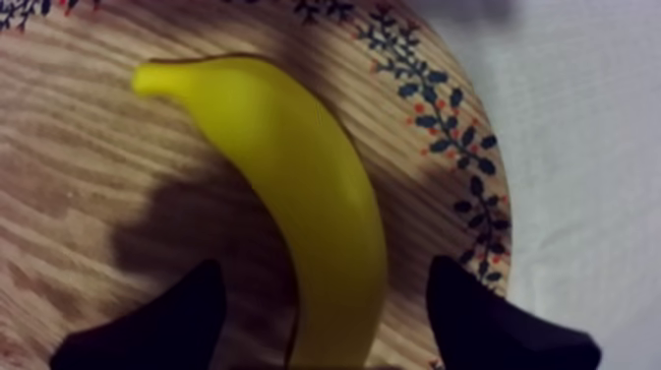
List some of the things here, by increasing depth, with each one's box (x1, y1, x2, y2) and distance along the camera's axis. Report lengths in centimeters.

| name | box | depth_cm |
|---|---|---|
| yellow banana | [133, 57, 387, 367] | 10.9 |
| round wooden board | [0, 0, 511, 370] | 12.7 |

